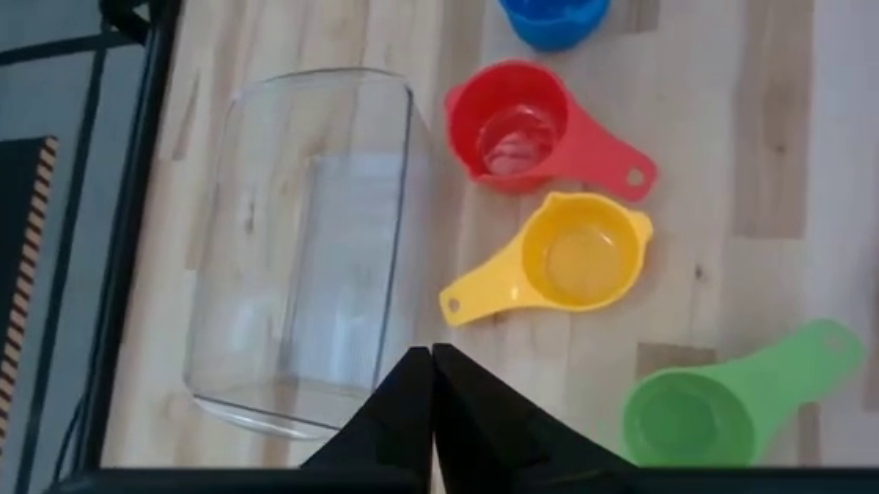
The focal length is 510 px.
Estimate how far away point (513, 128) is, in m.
0.395
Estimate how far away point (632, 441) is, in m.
0.320
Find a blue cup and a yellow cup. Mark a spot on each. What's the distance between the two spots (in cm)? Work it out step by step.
Blue cup: at (555, 16), depth ≈ 39.0 cm
Yellow cup: at (566, 266), depth ≈ 36.4 cm
Offset in the image plane ≈ 19.4 cm
Depth offset = 39.0 - 36.4 = 2.6 cm
Distance = sqrt(offset in the image plane^2 + depth offset^2) = sqrt(19.4^2 + 2.6^2) = 19.6 cm
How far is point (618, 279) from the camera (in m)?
0.343
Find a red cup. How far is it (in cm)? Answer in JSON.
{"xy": [527, 139], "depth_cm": 39.1}
